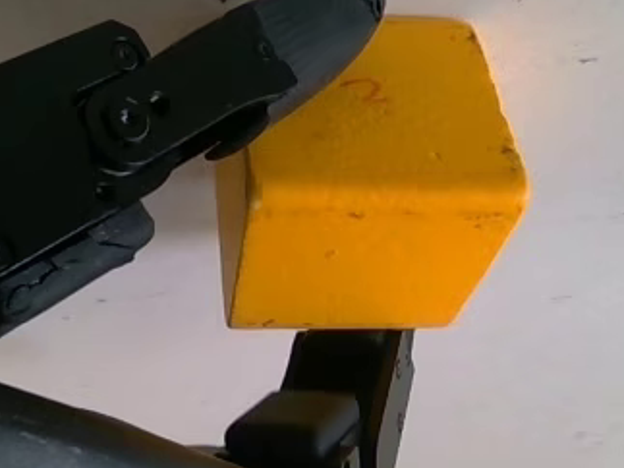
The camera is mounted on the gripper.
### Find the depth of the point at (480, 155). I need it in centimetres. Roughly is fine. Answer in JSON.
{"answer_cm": 15}

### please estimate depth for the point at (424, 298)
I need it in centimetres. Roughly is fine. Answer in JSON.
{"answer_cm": 15}

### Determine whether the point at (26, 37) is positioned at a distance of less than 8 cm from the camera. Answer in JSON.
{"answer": false}

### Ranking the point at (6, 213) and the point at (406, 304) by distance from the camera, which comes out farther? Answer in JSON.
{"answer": "point at (406, 304)"}

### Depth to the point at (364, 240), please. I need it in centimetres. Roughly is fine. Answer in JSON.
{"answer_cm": 14}

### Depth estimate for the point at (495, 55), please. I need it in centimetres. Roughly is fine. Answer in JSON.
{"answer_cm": 18}

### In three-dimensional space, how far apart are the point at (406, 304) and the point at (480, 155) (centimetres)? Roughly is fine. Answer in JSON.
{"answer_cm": 3}

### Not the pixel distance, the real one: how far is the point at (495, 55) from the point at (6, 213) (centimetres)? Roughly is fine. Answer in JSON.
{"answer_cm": 13}

